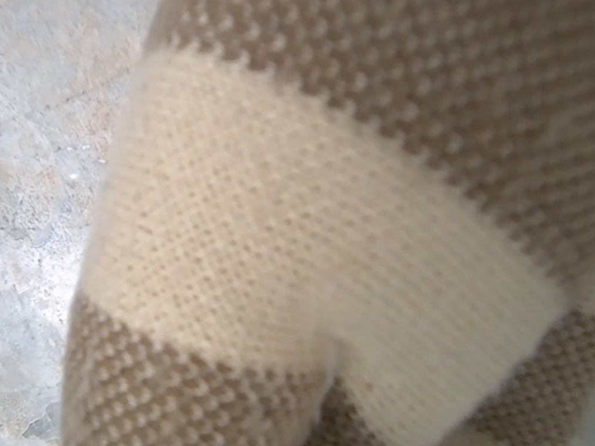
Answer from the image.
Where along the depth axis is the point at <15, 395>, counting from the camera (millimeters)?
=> ~114 millimeters
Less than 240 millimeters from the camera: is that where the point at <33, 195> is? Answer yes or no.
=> Yes
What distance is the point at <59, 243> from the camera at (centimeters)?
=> ~11.4 centimeters
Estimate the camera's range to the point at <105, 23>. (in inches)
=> ~4.5 inches
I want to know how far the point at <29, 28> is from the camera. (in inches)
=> ~4.4 inches
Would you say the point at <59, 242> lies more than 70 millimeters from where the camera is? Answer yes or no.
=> Yes
